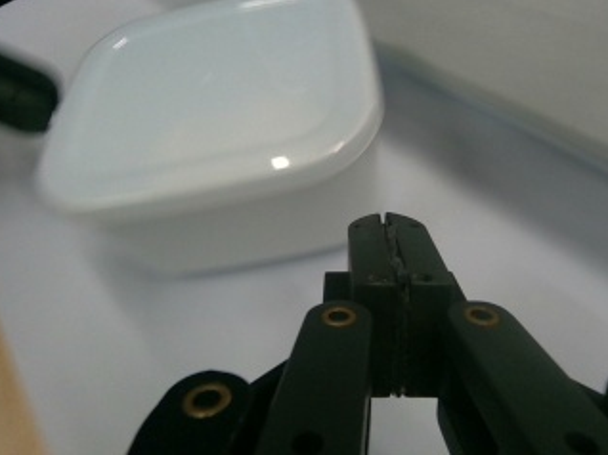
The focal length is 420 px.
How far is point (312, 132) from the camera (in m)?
0.135
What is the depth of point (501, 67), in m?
0.206
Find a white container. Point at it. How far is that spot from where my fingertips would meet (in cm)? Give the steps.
Where the fingertips would meet: at (380, 249), depth ~ 11.2 cm
White container: at (209, 161), depth ~ 13.6 cm
Forward = object depth - fingertip depth = 13.6 - 11.2 = 2.4 cm
Right of the fingertips ~ -5.4 cm
Down from the fingertips ~ -2.7 cm
Total distance = sqrt(forward**2 + right**2 + down**2) = sqrt(2.4**2 + (-5.4)**2 + (-2.7)**2) = 6.5 cm
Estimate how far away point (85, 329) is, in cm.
18.5
